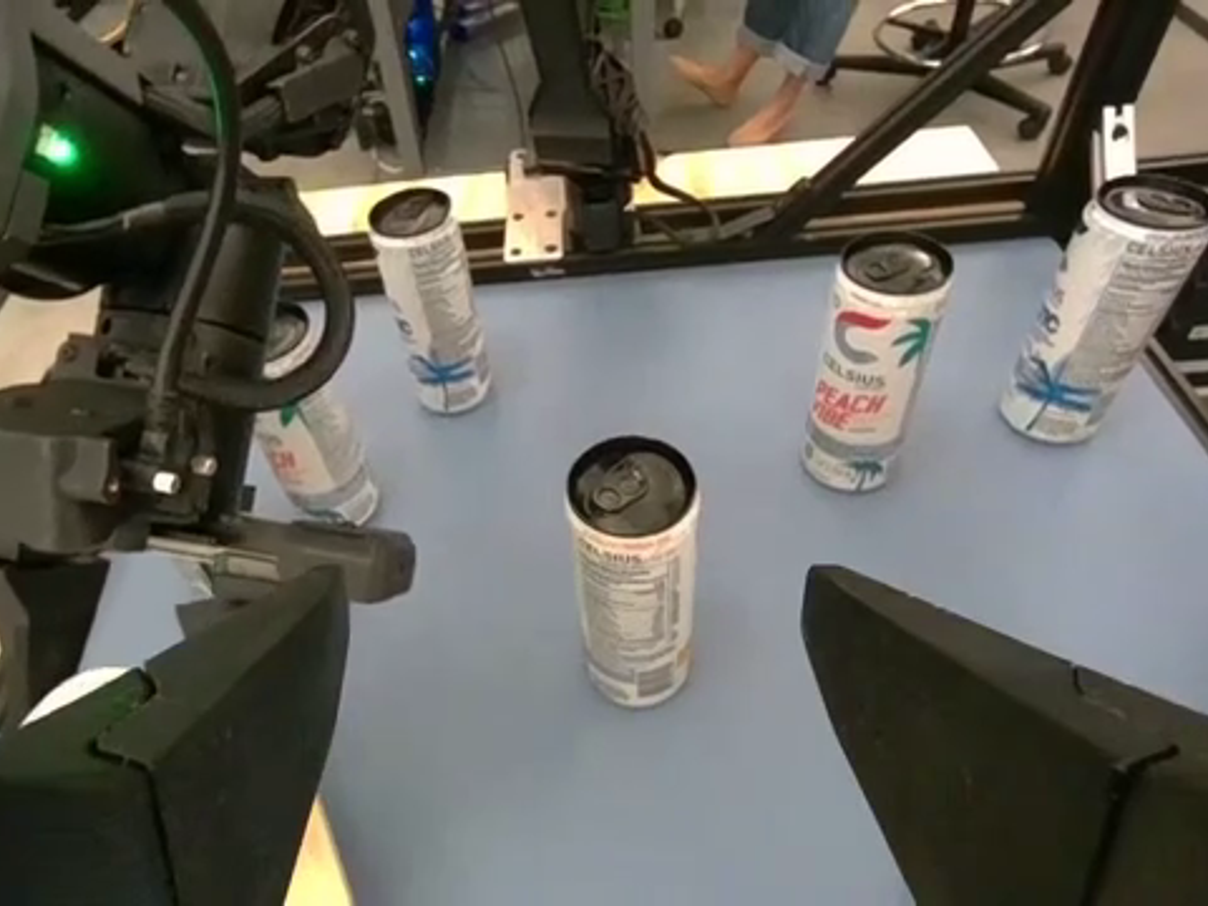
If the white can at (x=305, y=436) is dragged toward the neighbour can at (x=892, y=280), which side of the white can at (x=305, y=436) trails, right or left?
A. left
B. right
A. left
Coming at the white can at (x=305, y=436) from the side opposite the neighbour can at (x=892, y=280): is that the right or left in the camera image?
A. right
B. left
B. left
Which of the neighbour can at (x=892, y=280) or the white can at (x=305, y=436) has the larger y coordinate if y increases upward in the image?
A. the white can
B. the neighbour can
B. the neighbour can
